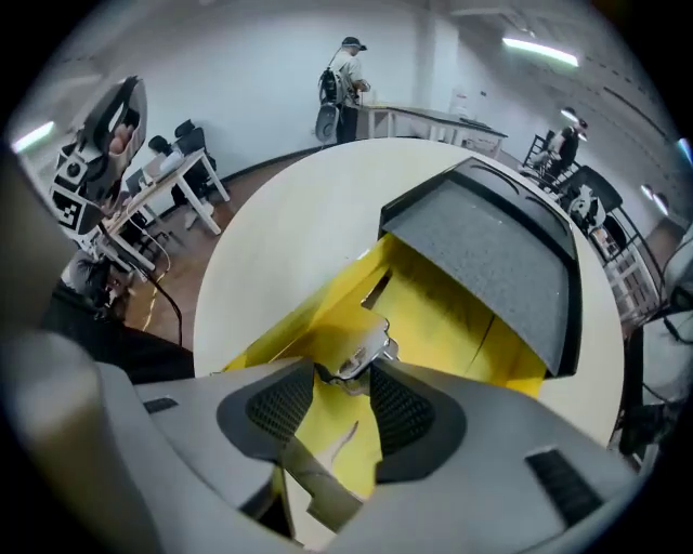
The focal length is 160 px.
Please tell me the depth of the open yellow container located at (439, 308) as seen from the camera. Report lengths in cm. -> Maybe 14 centimeters.
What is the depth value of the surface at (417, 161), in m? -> It's roughly 0.34 meters from the lens.
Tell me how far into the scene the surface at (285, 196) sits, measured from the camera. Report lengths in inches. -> About 11 inches from the camera.
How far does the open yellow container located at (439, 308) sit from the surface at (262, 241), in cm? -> It comes to 24 centimeters.
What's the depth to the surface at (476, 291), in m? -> The surface at (476, 291) sits about 0.09 meters away.
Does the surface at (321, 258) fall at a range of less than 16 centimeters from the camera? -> No.
